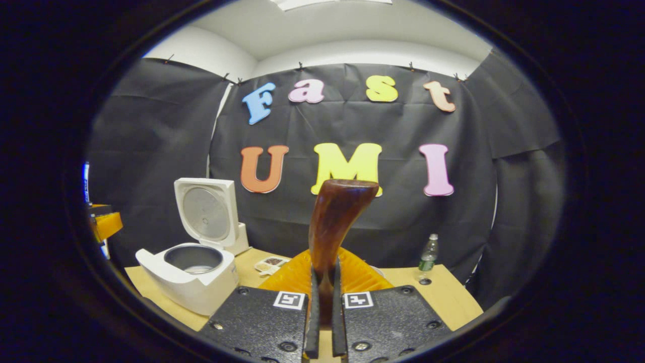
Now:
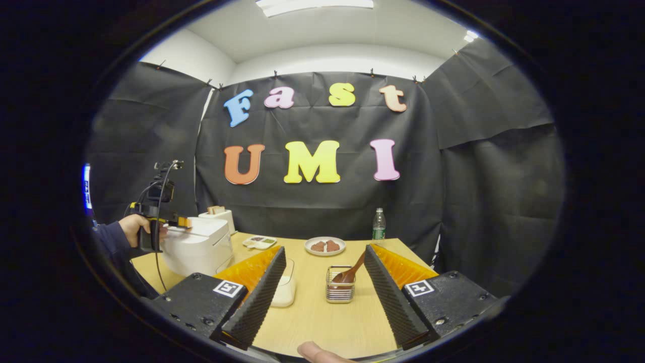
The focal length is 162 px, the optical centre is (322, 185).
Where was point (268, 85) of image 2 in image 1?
[293, 78]
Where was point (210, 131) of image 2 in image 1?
[226, 129]
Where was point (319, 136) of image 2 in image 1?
[356, 138]
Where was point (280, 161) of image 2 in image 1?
[307, 167]
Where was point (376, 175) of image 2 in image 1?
[426, 189]
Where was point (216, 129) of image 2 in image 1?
[233, 127]
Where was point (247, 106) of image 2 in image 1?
[268, 100]
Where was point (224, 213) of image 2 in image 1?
[237, 226]
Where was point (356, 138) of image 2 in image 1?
[402, 142]
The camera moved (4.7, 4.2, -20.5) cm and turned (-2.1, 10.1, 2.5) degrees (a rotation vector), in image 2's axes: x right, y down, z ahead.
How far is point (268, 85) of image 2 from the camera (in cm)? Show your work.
Same point in image 1: (293, 78)
Lens distortion: too large to triangulate
Depth ≈ 99.0 cm
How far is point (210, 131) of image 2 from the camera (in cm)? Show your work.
Same point in image 1: (226, 129)
Lens distortion: too large to triangulate
Depth ≈ 95.4 cm
